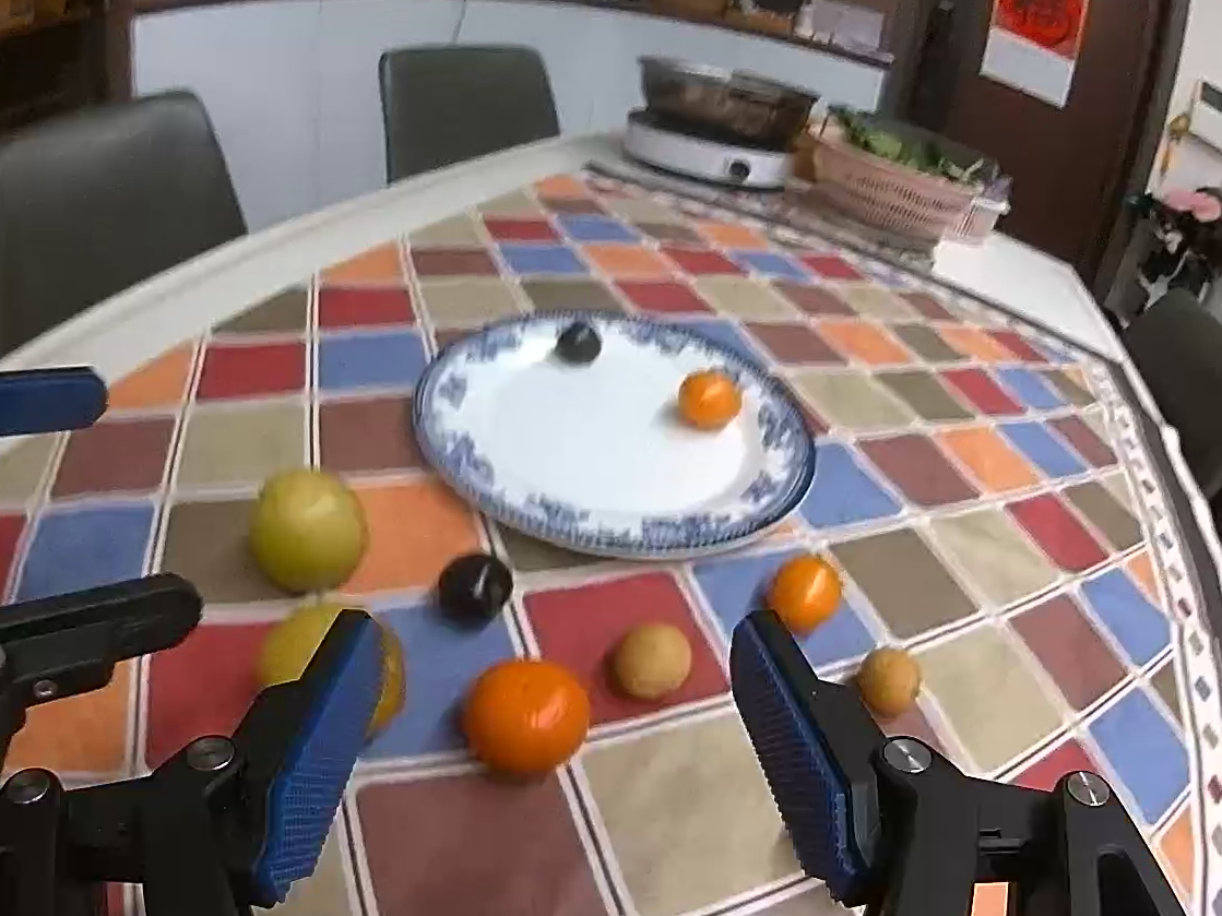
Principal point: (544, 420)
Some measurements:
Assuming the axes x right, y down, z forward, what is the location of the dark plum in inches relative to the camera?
-1.2, 2.1, 9.5
